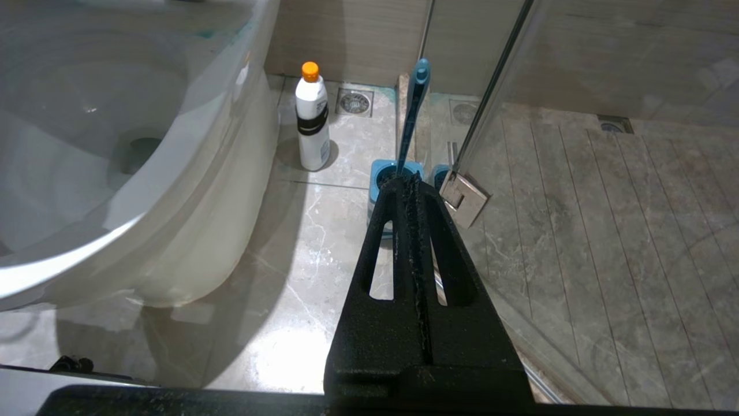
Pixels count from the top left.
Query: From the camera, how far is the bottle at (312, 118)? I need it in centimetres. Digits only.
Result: 75.5
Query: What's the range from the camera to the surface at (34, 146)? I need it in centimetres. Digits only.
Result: 54.0
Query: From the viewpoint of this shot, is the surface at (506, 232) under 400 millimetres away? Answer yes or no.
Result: No.
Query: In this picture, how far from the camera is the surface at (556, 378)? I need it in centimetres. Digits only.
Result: 70.5
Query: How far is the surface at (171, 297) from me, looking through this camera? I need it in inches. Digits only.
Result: 26.3
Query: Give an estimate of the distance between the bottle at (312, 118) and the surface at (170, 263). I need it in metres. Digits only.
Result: 0.383
